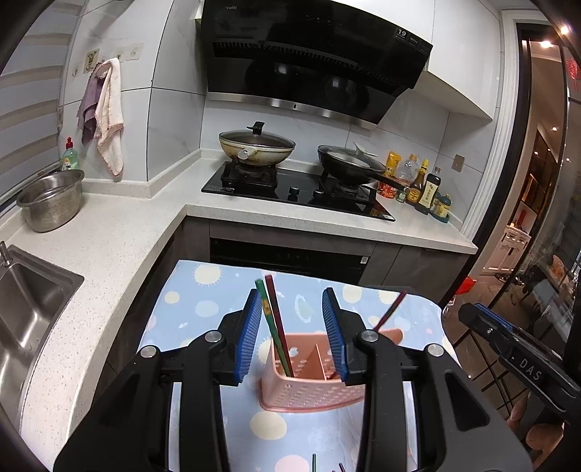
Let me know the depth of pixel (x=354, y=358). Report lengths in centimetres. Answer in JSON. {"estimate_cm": 6.9}
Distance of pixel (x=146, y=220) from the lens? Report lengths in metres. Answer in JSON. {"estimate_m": 0.511}
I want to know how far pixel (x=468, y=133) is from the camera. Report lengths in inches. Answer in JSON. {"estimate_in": 35.1}
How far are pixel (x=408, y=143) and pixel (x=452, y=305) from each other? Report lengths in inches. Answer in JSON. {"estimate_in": 45.2}
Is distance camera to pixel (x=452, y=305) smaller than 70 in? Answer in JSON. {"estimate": true}
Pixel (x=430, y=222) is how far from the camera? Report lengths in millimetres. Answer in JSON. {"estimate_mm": 978}
